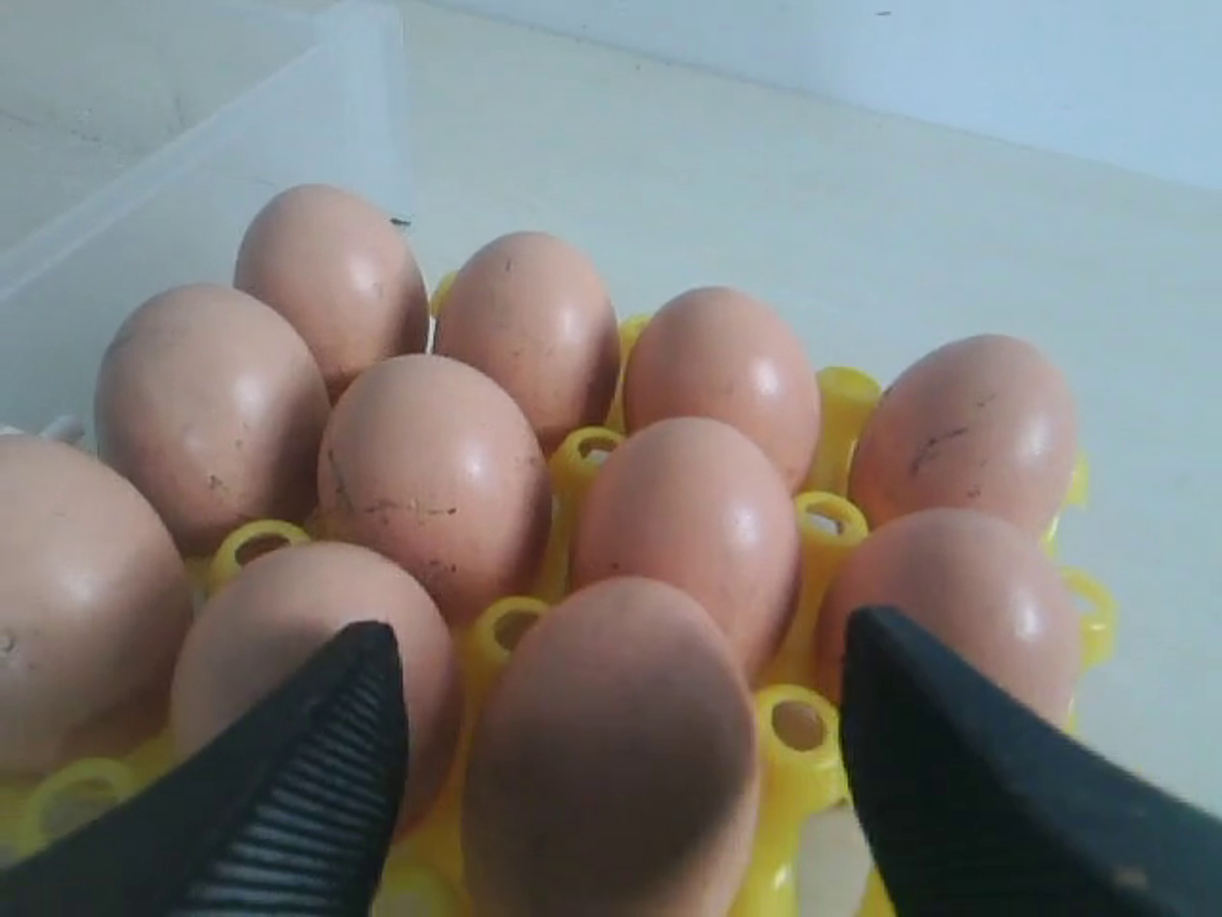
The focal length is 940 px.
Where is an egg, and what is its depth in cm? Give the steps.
Location: (611, 784)
Edges: (474, 746), (757, 746)
Apparent size = 757 - 474 = 283 px
Actual size: about 3.7 cm
Depth = focal length * actual size / apparent size = 940 * 3.7 / 283 = 12.3 cm
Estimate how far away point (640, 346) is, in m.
0.192
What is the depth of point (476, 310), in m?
0.191
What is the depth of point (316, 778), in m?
0.089
